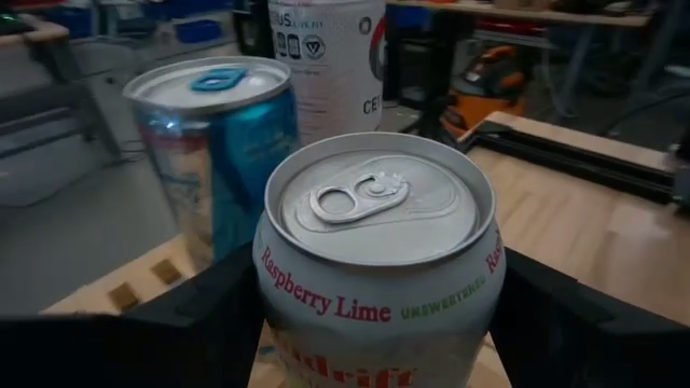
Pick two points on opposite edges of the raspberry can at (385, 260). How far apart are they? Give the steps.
Actual size ≈ 6.0 cm
Edges: (253, 260), (505, 260)
Apparent size = 505 − 253 = 252 px
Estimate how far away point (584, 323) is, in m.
0.06
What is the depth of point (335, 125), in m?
0.18
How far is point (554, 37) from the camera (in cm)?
274.7
